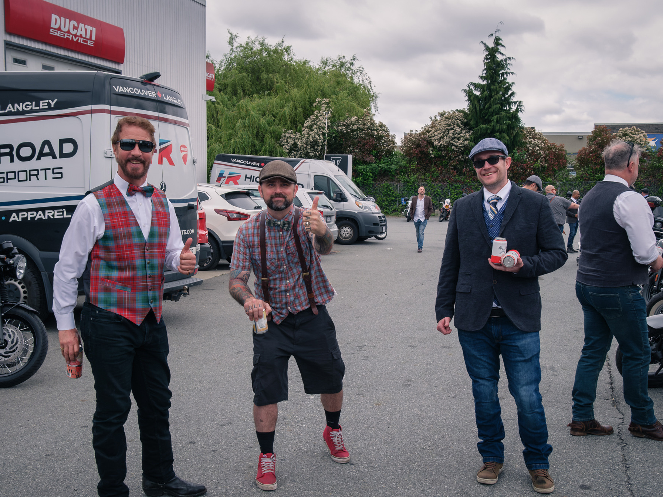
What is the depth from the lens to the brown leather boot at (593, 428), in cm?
426.5
